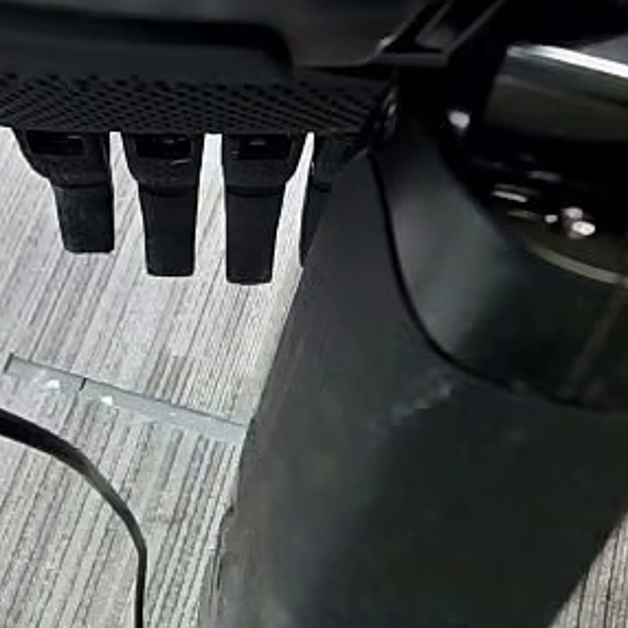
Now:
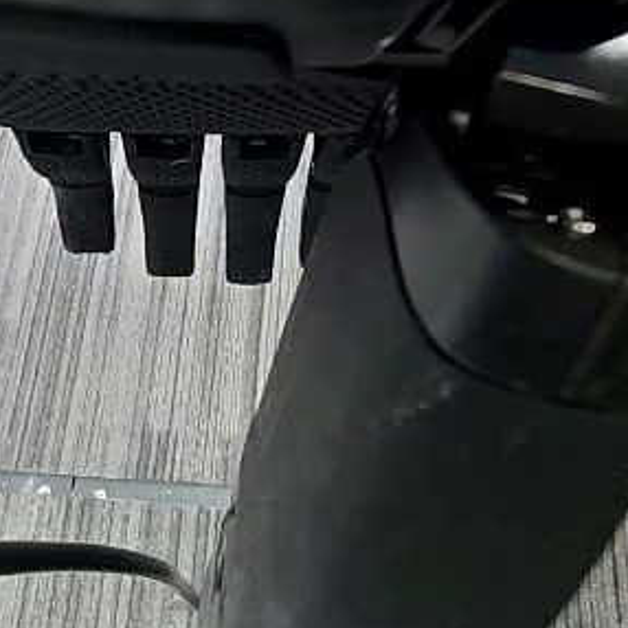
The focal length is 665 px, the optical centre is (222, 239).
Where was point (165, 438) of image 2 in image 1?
[181, 363]
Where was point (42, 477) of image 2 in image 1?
[54, 372]
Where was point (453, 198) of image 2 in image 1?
on the gripper
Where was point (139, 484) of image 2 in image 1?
[146, 400]
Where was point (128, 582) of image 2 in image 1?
[116, 488]
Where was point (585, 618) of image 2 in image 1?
hidden
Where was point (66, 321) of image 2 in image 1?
hidden
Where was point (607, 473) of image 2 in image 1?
on the gripper
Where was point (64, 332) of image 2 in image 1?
hidden
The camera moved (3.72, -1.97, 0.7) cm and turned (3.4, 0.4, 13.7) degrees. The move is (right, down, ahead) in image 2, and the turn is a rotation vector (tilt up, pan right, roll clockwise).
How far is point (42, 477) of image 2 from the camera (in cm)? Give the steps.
In image 1: (54, 372)
Lens distortion: small
Corrected for the turn = (54, 372) rotated by (-3.4, -0.4, -13.7) degrees = (88, 451)
Shift in x = 88 - 42 = 46 px
Pixels from centre = 88 - 222 = -134 px
Depth = (focal length × move right - pixels from centre × move ahead) / shift = (665 × 3.72 - (-134) × 0.7) / 46 = (2473.8 - (-93.8)) / 46 = 2567.6 / 46 = 55.8 cm
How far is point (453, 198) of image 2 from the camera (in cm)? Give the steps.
In image 1: it moves with the camera, so can't triangulate
Estimated depth ≈ 5.3 cm
